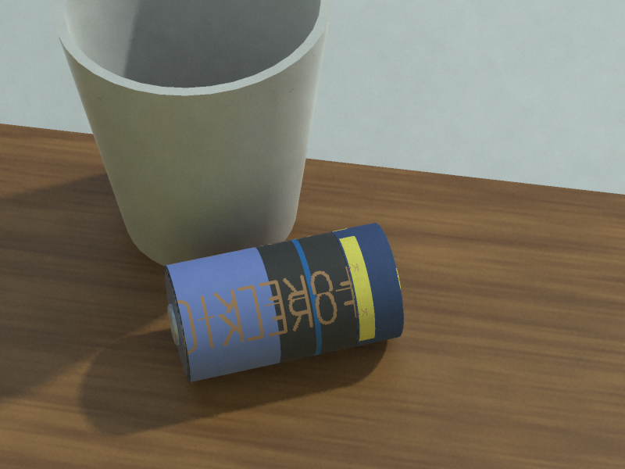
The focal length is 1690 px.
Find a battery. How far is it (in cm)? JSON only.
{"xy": [283, 301], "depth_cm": 45.6}
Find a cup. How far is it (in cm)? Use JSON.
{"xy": [198, 138], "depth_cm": 45.0}
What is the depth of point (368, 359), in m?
0.479
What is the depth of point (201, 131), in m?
0.448
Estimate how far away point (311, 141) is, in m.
0.542
